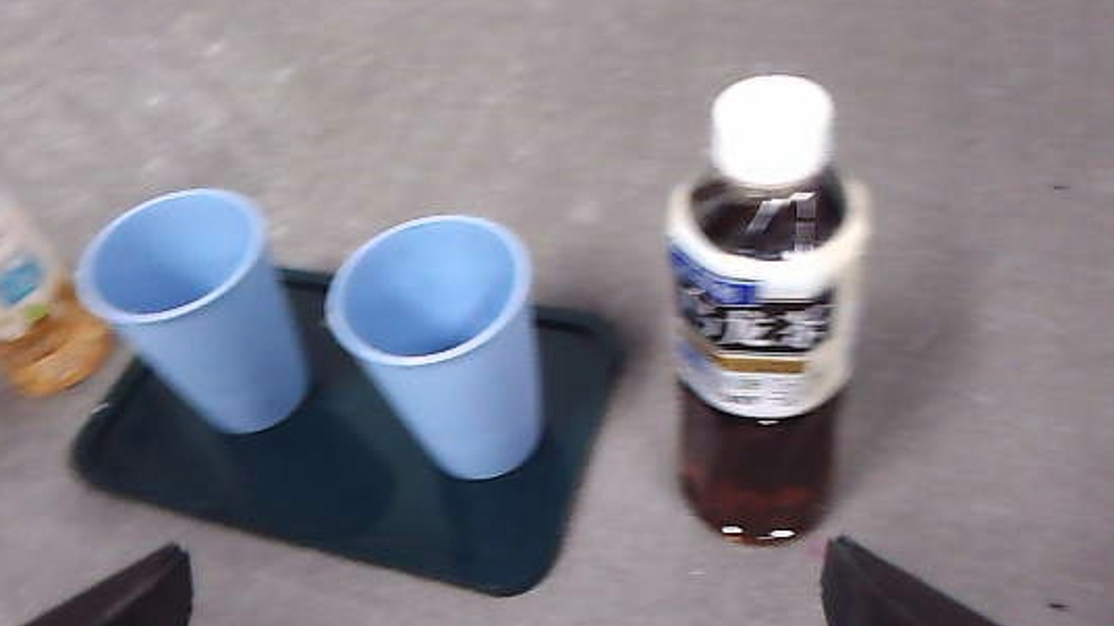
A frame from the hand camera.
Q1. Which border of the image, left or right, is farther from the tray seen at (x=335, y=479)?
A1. right

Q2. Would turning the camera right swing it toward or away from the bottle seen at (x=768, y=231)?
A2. toward

